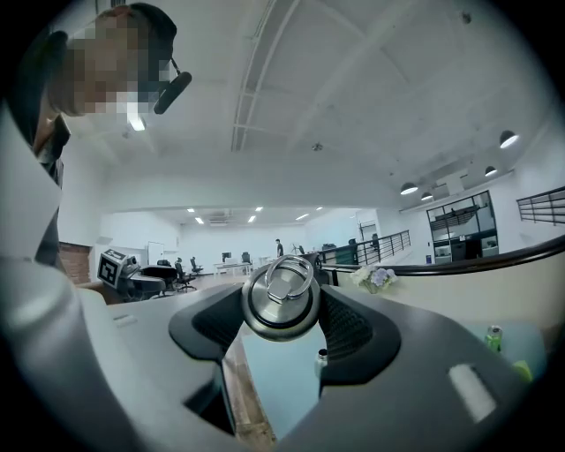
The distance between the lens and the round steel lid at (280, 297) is eight centimetres.
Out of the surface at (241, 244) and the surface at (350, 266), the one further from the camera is the surface at (241, 244).
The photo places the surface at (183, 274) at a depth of three hundred seventy-four centimetres.
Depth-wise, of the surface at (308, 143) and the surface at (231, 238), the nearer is the surface at (308, 143).
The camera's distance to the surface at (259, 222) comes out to five hundred seventy centimetres.
